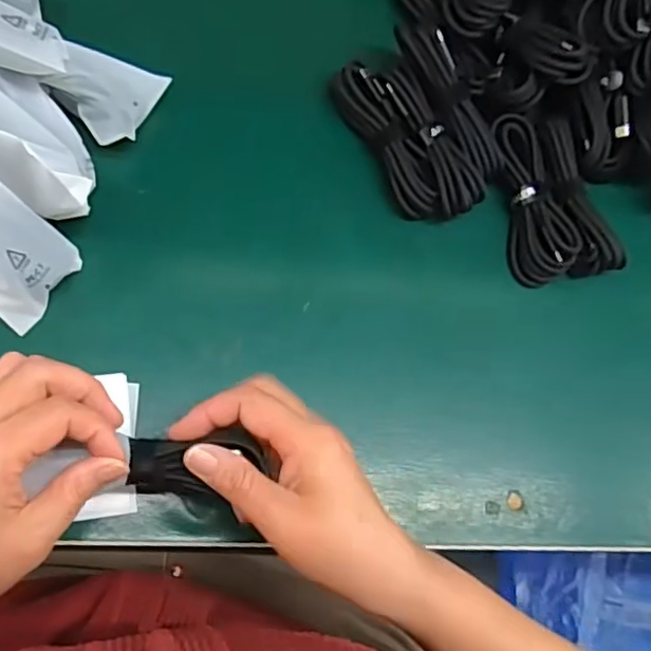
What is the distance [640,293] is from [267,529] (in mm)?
349

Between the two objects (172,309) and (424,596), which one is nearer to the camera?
(424,596)

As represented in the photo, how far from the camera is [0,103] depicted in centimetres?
33.3

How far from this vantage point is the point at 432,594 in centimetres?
30.0

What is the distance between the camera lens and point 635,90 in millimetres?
479

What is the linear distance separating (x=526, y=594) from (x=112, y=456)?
939mm

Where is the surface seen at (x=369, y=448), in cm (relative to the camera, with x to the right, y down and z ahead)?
(2.5, 7.8, 40.4)

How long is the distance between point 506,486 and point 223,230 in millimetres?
243

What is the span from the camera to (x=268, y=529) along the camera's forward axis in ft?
0.96

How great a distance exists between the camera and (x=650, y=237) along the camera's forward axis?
52.3 cm

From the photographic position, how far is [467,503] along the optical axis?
0.41m

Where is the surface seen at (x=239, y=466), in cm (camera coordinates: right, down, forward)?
(-4.2, 6.8, 30.0)

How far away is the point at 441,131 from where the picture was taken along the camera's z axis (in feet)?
1.49

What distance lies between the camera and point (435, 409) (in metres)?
0.42

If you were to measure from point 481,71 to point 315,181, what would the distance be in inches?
5.33

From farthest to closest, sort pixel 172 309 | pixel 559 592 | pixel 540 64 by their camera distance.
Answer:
pixel 559 592 > pixel 540 64 > pixel 172 309

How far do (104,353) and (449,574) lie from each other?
22.7cm

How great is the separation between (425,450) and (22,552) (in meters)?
0.25

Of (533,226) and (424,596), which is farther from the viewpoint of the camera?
(533,226)

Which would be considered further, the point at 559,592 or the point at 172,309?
the point at 559,592

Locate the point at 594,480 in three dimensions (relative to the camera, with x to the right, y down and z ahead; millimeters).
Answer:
(170, 104, 450)

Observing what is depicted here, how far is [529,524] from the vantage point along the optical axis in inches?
16.60

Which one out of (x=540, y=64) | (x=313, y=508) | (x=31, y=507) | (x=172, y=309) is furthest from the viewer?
(x=540, y=64)
